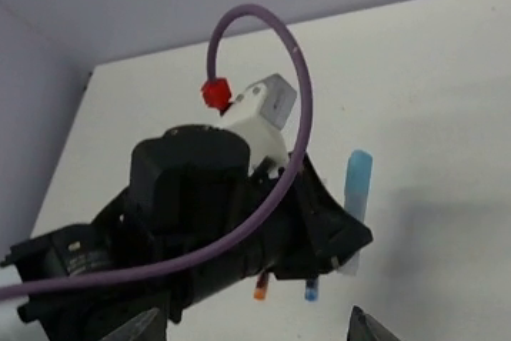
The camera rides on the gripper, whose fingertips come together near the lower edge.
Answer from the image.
How far forward, along the gripper's axis, is the light blue marker at (358, 169) from the tips of the jaws in m?
=> 0.316 meters along the approach axis.
Is the gripper more to the left than the light blue marker at (358, 169) is?
=> Yes
